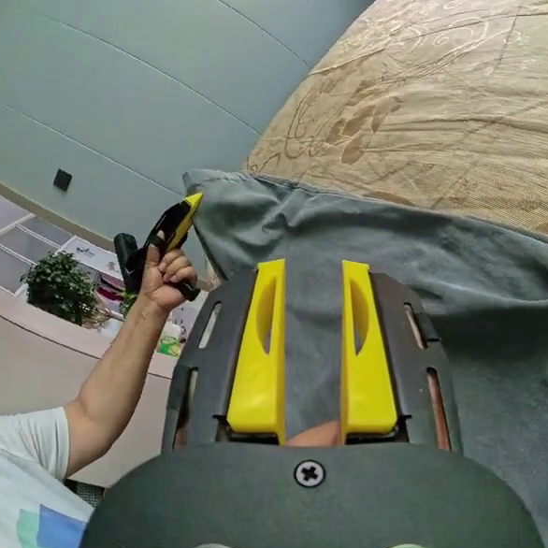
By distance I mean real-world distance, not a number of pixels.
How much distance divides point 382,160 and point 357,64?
1.548 feet

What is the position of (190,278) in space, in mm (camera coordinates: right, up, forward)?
(-135, -6, 411)

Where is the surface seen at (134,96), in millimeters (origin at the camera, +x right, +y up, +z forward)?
(-830, 982, 1188)

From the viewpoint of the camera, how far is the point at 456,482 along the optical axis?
0.114ft

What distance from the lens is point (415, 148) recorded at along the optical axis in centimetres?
29.5

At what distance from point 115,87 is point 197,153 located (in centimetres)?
65.4

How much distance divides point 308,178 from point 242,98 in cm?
122.7

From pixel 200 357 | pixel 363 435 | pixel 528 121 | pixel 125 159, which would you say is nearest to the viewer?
pixel 363 435

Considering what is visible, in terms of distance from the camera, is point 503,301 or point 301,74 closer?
point 503,301

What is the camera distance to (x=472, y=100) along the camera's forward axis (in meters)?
0.23

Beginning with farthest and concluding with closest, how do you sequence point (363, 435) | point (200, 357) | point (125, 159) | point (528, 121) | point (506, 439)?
point (125, 159), point (528, 121), point (506, 439), point (200, 357), point (363, 435)

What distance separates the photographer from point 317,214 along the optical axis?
0.38m

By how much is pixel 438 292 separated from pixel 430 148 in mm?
207

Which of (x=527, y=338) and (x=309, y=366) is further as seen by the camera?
(x=309, y=366)

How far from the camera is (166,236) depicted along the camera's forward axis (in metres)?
0.40

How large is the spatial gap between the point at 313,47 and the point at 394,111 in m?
1.48

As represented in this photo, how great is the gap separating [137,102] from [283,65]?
0.89 m

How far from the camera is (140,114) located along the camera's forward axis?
1.25 metres

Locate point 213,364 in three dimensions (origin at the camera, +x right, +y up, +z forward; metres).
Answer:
(-0.019, -0.027, 0.077)

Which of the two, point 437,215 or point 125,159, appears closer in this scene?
point 437,215

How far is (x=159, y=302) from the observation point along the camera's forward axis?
1.304ft

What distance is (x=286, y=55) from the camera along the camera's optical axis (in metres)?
1.28

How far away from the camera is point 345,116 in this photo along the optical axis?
495mm
